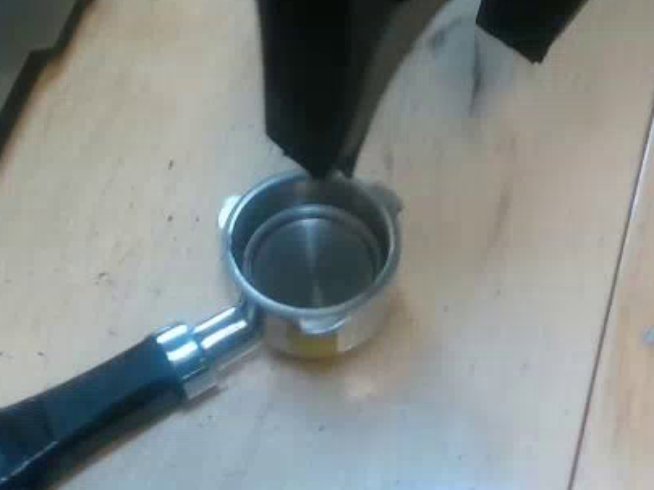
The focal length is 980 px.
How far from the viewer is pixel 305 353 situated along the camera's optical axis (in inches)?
13.00

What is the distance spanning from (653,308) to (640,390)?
0.032m

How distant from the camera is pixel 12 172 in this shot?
1.295 ft

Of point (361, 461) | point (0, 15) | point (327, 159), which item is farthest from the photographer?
point (0, 15)

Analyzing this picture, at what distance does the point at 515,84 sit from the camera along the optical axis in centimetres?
39.8

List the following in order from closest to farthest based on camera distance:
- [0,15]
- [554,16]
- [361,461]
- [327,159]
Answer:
1. [327,159]
2. [554,16]
3. [361,461]
4. [0,15]

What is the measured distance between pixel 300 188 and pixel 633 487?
151 mm

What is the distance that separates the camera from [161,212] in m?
0.381

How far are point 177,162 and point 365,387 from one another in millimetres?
120

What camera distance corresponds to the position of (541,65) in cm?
40.1

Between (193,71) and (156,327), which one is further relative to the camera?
(193,71)

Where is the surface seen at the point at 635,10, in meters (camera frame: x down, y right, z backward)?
(-0.096, 0.127, -0.411)

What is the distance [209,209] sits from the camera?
14.98 inches

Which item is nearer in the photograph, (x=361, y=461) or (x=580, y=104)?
(x=361, y=461)

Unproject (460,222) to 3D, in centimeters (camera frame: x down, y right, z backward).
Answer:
(-0.9, 5.0, -37.0)

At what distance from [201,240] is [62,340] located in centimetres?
6.2

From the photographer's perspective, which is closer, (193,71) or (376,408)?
(376,408)

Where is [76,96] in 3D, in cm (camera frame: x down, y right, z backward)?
(-5.9, -10.0, -40.9)

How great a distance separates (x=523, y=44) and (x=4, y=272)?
0.676ft

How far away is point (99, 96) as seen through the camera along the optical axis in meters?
0.409

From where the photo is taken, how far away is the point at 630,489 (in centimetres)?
31.7

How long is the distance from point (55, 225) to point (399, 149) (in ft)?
0.442

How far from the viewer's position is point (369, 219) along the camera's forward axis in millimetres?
338
